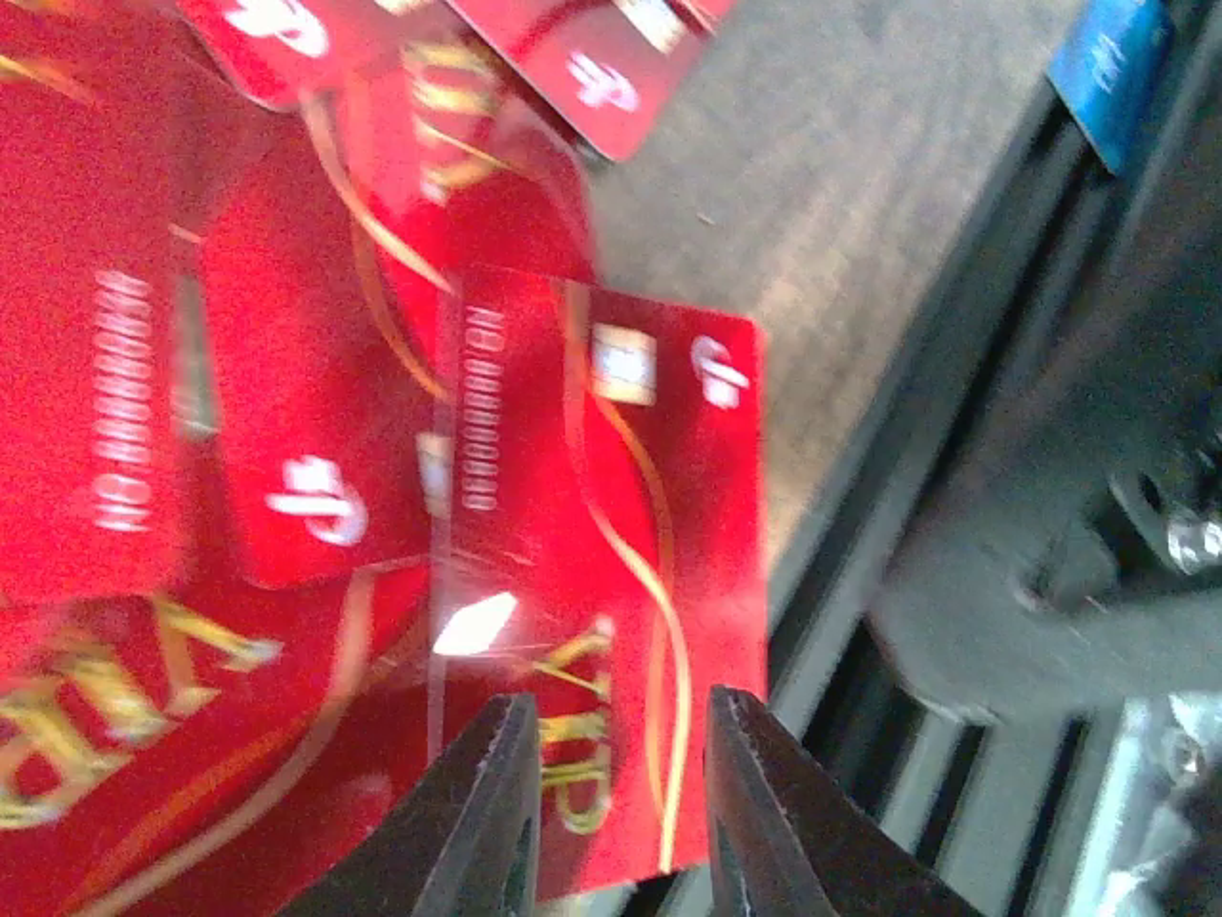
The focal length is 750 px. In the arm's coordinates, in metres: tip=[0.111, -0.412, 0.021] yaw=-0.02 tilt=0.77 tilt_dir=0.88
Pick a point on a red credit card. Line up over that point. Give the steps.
Red credit card: at (325, 409)
Spot straight below the gripper: (582, 723)
Offset right in the image ≈ -0.036 m
Offset up in the image ≈ 0.041 m
Image right, in the arm's axes = (cos(yaw), sin(yaw)) = (cos(-0.02), sin(-0.02)) = (1.000, -0.020)
Image up, in the arm's axes = (-sin(yaw), cos(yaw)) = (0.020, 1.000)
Move = offset right × image right + offset up × image up = -0.036 × (1.000, -0.020) + 0.041 × (0.020, 1.000) = (-0.035, 0.042) m
Goal = tip + move = (0.111, -0.412) + (-0.035, 0.042) = (0.076, -0.370) m
Distance to move = √((-0.035)² + 0.042²) = 0.055 m
Lined up before moving (within 0.02 m)? 0.055 ≥ 0.02, so no
